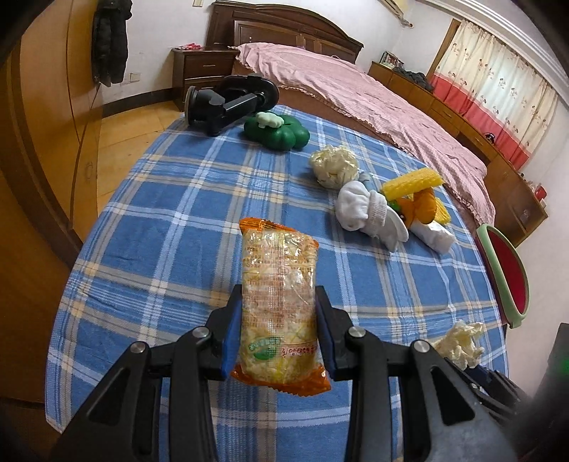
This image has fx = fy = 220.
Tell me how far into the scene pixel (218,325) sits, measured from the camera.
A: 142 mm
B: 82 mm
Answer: B
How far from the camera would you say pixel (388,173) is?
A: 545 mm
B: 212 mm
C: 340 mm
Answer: C
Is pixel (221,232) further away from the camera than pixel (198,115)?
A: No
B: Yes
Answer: A
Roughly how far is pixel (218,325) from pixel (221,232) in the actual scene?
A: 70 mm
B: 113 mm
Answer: B
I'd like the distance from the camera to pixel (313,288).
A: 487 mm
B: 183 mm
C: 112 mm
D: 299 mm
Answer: C
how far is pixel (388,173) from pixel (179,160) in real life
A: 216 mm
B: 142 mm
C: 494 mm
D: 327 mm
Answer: D
